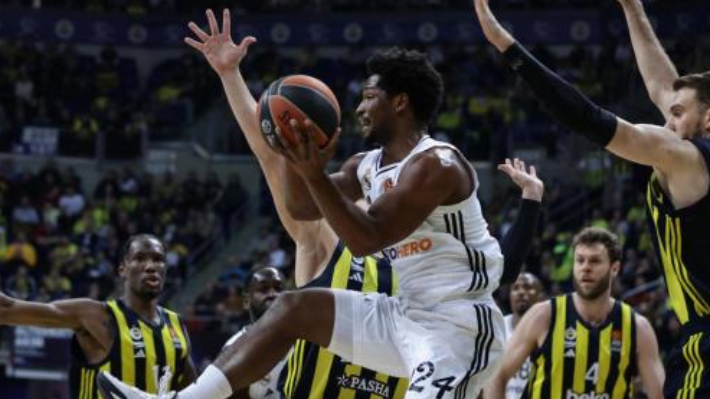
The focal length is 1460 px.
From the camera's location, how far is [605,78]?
2961cm

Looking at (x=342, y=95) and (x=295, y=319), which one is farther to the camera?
(x=342, y=95)

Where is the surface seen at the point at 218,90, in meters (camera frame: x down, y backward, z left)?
(-2.42, -32.38, 3.03)

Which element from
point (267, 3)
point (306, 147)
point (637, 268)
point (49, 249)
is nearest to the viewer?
point (306, 147)

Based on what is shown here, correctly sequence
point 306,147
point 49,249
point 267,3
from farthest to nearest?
point 267,3 → point 49,249 → point 306,147

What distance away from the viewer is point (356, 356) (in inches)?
260

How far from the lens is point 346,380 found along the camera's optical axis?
7.30 metres

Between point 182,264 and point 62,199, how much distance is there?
338 cm

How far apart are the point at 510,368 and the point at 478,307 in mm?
2610

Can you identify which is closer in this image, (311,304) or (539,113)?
(311,304)

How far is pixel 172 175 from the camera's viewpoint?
30.6 m

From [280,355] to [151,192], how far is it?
23.9 meters

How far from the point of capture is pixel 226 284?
26.3 meters

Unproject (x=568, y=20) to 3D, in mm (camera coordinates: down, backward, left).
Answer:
(-3866, -31592, -4614)

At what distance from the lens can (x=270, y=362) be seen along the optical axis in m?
6.41

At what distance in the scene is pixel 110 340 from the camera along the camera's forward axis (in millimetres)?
9290

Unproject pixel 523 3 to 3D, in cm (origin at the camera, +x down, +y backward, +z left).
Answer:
(-432, -3220, -372)

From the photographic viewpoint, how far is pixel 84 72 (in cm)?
3333

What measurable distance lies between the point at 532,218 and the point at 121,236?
20472mm

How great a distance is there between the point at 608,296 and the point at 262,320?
353 cm

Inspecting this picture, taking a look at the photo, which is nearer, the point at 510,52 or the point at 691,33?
the point at 510,52

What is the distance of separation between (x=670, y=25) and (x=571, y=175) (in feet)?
16.2

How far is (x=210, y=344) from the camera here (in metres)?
21.8
